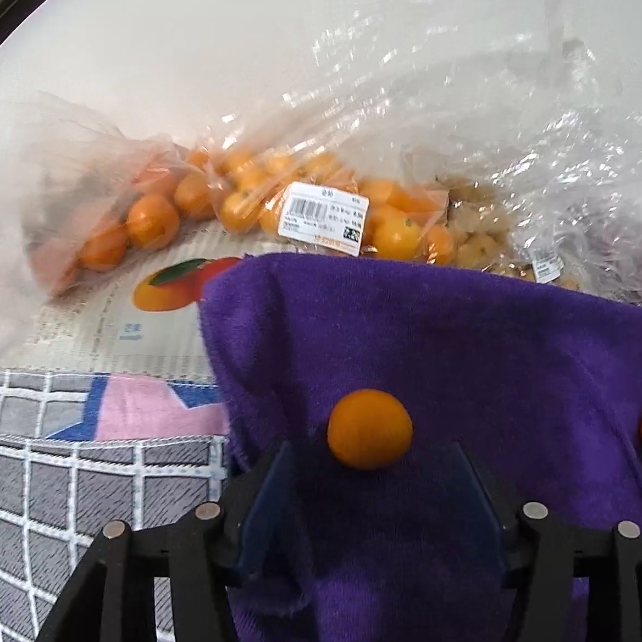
Prompt: If this photo were flipped top to bottom, would the large orange at (369, 425) appear to the right or left of the round orange fruit at (151, 221)?
Response: Right.

Prompt: From the camera's view, would pushing the large orange at (369, 425) on its right side make it slide toward the round orange fruit at (151, 221)?
Response: Yes.

